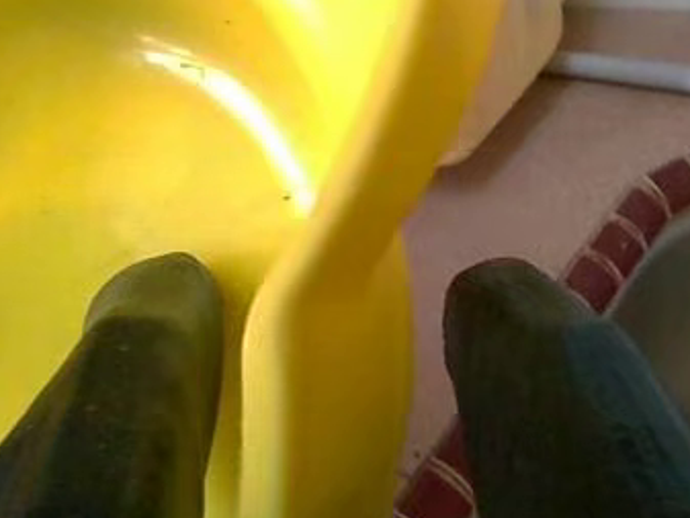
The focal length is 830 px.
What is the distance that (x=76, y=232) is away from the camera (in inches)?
4.87

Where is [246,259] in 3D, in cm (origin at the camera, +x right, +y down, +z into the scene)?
(-1.4, 0.0, 11.1)

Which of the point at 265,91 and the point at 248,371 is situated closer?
the point at 248,371

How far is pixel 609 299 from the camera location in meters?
0.283

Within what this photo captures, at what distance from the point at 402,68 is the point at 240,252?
5.3 cm

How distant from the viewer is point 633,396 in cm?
7.1

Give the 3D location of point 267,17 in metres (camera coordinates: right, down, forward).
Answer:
(-0.010, -0.030, 0.098)

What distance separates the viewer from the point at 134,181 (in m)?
0.120

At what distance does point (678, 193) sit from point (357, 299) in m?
0.253

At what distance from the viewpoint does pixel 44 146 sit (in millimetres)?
123

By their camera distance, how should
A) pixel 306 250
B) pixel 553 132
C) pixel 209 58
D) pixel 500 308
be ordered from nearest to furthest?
pixel 306 250 → pixel 500 308 → pixel 209 58 → pixel 553 132

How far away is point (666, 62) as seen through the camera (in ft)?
1.133

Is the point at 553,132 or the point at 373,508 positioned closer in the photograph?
the point at 373,508

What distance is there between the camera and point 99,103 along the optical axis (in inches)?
4.72

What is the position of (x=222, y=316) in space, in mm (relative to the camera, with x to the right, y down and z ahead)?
(-16, 7, 105)

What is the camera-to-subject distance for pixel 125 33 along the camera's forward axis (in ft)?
0.374

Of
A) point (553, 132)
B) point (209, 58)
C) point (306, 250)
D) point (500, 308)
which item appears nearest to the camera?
point (306, 250)

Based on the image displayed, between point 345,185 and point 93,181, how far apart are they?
0.070 m

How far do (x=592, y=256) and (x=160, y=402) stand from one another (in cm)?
23.6

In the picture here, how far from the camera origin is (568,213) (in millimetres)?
294

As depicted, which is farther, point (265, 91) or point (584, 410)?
point (265, 91)

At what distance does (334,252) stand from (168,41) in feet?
0.201

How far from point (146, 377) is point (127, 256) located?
0.054 meters
